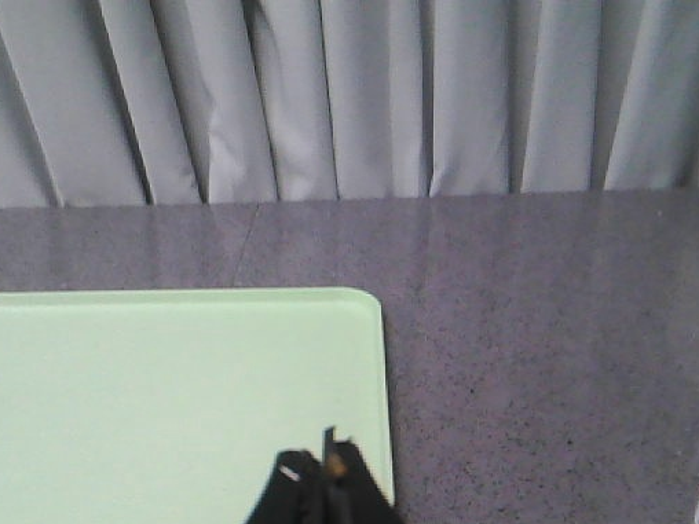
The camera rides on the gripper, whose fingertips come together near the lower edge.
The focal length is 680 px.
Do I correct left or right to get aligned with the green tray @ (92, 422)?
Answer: Left
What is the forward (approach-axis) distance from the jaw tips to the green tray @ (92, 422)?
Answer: 28.2 centimeters
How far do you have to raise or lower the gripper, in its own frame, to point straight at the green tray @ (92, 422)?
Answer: Down by 14.6 centimeters
